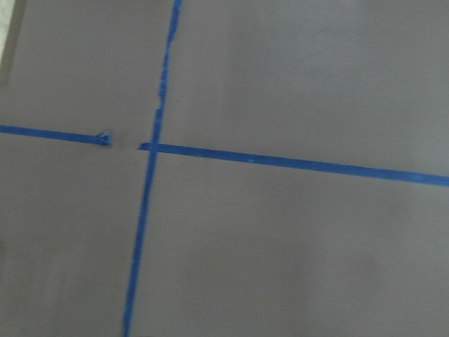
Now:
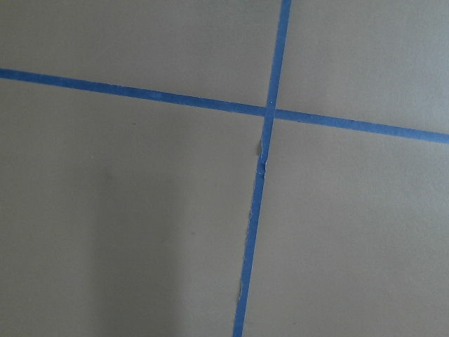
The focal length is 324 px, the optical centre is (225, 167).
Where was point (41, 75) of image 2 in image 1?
[293, 160]
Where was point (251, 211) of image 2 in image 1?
out of view
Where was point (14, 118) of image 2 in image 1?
[268, 202]
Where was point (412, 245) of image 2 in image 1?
out of view
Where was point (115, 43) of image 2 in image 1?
[368, 127]
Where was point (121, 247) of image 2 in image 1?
out of view
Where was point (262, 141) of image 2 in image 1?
out of view
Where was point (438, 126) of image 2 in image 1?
out of view
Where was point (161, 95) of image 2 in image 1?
[420, 176]
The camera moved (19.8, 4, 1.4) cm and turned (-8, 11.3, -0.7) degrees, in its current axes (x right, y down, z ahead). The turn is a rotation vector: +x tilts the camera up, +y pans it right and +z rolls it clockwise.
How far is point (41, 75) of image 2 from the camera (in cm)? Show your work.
Match in image 1: (293, 160)
Lens distortion: small
With the camera's turn undone = (293, 160) rotated by (8, -11.3, 0.7) degrees = (229, 115)
Parallax in x = 229 - 41 = 188 px
Pixels from centre = 229 - 225 = 4 px
Depth = (focal length * move right - pixels from centre * move ahead) / parallax = (324 * 19.8 - 4 * 1.4) / 188 = (6415.2 - 5.6) / 188 = 6409.6 / 188 = 34.1 cm
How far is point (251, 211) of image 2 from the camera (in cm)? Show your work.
Match in image 1: out of view, so can't triangulate
Estimated depth ≈ 35.2 cm
